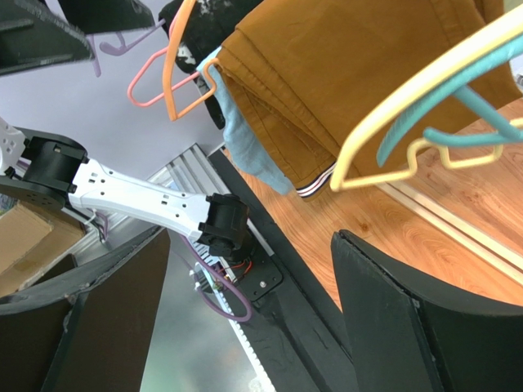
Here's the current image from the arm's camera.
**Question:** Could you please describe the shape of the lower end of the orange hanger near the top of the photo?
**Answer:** It curves round into a hook.

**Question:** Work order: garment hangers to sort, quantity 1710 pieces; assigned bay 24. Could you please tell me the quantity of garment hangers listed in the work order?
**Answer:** The work order lists a quantity of 1710 pieces.

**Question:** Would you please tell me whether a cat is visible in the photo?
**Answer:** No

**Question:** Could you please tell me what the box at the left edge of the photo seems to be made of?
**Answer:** Cardboard

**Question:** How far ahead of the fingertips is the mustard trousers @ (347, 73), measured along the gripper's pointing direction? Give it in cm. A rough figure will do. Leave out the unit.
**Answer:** 24

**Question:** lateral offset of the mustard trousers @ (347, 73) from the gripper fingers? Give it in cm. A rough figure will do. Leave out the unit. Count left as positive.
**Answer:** -10

